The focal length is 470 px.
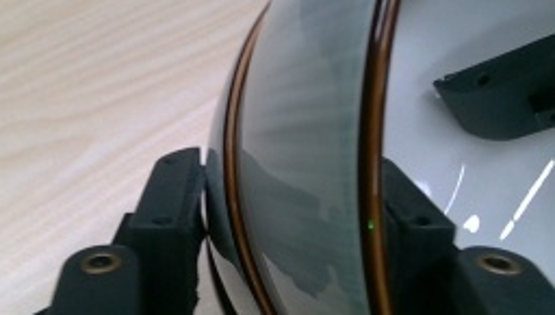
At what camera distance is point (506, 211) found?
0.556 ft

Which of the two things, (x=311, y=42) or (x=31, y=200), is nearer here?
(x=311, y=42)

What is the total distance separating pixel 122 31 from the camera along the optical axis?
24.6 cm

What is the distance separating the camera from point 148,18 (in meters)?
0.253

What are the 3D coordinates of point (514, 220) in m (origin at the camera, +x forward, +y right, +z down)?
(0.170, 0.081, 0.022)

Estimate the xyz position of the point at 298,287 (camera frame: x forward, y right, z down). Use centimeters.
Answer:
(6.7, 0.3, 1.8)

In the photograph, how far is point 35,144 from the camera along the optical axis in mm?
200

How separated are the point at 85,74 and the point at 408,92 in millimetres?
155

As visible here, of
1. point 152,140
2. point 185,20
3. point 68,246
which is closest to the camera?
point 68,246

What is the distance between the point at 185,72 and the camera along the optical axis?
0.234 metres

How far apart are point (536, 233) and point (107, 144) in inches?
6.75

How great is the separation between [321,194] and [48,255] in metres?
0.150

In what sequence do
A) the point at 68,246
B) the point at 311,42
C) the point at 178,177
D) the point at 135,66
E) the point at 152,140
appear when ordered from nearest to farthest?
the point at 311,42
the point at 178,177
the point at 68,246
the point at 152,140
the point at 135,66

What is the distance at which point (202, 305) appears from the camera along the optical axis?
170 mm

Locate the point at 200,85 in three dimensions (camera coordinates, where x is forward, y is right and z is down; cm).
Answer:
(23.0, -3.8, -3.5)

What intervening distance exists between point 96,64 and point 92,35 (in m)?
0.021

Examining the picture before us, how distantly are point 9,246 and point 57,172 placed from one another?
3.6 centimetres

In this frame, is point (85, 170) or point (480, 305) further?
point (85, 170)

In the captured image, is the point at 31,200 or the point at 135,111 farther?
the point at 135,111

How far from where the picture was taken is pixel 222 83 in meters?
0.232

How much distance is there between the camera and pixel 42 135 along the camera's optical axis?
0.203m

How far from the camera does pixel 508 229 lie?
17.1cm
